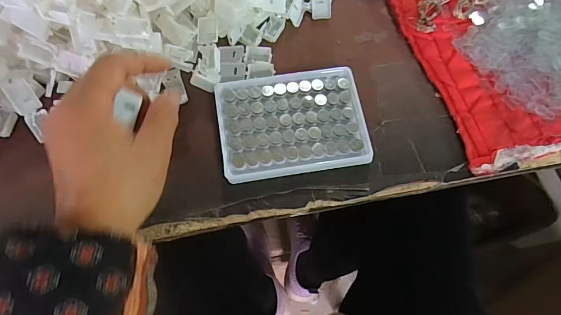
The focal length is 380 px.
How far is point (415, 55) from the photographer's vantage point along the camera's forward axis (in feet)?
1.267

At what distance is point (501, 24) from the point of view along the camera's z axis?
0.391 m

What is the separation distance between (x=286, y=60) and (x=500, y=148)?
219mm

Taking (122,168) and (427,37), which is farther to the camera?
(427,37)

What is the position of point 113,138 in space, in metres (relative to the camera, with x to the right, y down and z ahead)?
(-0.098, -0.011, 0.222)

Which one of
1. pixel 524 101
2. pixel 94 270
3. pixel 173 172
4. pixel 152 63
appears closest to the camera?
pixel 94 270

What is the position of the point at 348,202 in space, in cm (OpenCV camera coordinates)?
(5.9, 3.9, 33.3)

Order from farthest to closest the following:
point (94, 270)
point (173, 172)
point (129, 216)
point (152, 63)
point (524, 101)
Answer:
point (524, 101) → point (173, 172) → point (152, 63) → point (129, 216) → point (94, 270)

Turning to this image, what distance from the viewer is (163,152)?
9.70 inches

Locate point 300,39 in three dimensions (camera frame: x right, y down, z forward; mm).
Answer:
(21, -123, 394)

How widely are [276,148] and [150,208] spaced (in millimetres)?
130

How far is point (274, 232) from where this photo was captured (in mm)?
897

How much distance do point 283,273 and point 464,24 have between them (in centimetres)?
66.1

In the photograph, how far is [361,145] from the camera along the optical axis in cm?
33.7

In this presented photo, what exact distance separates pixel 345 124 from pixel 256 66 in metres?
0.106

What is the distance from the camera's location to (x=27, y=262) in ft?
0.628

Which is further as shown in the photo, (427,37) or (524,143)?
(427,37)

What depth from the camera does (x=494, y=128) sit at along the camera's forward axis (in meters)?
0.355

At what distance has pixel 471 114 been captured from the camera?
1.182 feet

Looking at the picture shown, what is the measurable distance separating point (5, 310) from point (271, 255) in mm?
724

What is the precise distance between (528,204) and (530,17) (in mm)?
557

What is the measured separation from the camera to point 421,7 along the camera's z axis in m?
0.399

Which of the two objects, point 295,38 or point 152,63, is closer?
point 152,63
